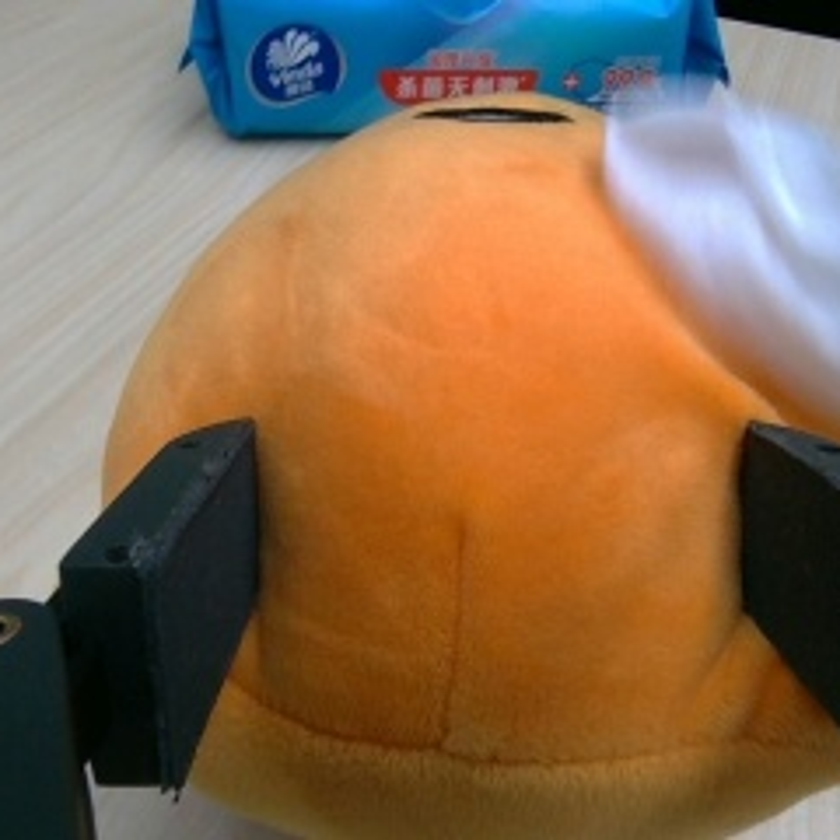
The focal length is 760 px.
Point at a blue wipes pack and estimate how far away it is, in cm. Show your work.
Location: (313, 68)
Edge pixels: (201, 68), (722, 68)
Size in the image = 722 - 201 = 521 px
Physical size: about 20.5 cm
Depth = focal length * physical size / size in the image = 760 * 20.5 / 521 = 29.9 cm
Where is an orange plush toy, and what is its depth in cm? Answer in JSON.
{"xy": [509, 677], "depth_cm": 8.5}
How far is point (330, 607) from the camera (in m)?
0.088
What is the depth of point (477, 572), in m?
0.084
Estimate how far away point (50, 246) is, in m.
0.258
